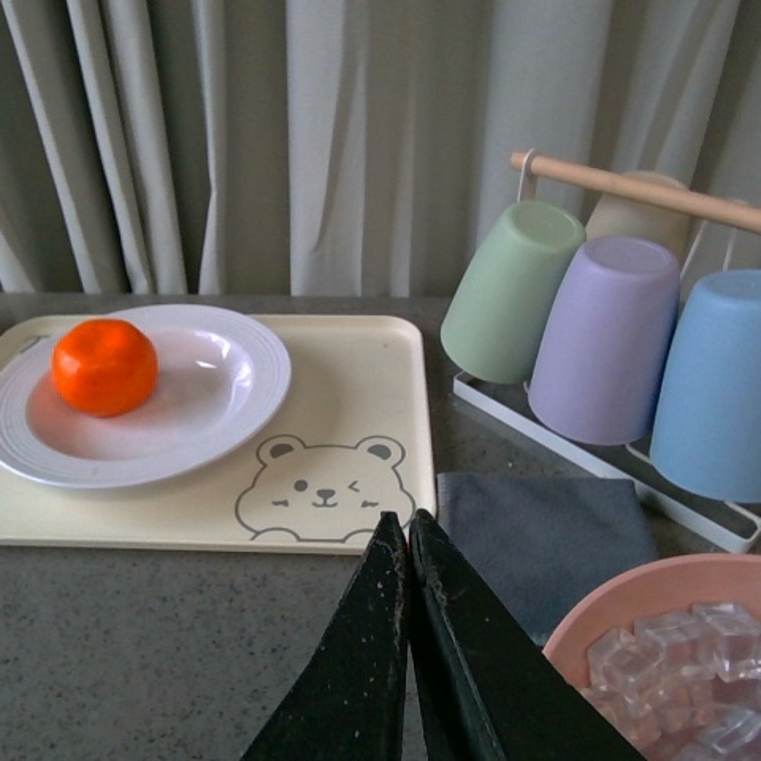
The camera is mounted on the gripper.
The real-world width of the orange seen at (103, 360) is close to 7.3 cm.
